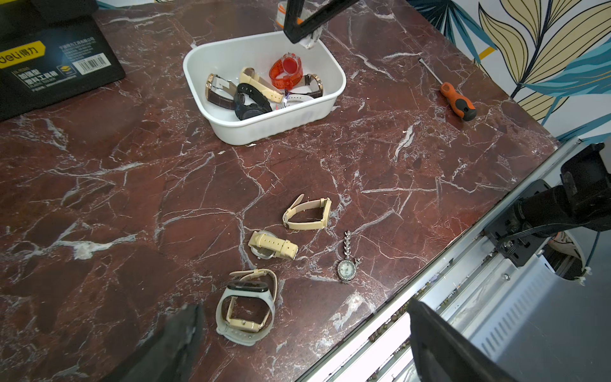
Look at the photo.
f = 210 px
Prompt: Does point column 205, row 39 lie beyond 20 cm of the camera? Answer yes or no.
Response: yes

Prompt: Does point column 162, row 282 lie beyond 20 cm of the camera? Answer yes or no.
Response: yes

Prompt: Does point column 207, row 29 lie beyond 82 cm of the camera? Answer yes or no.
Response: no

Prompt: Does point column 283, row 117 lie beyond 20 cm of the camera? Answer yes or no.
Response: yes

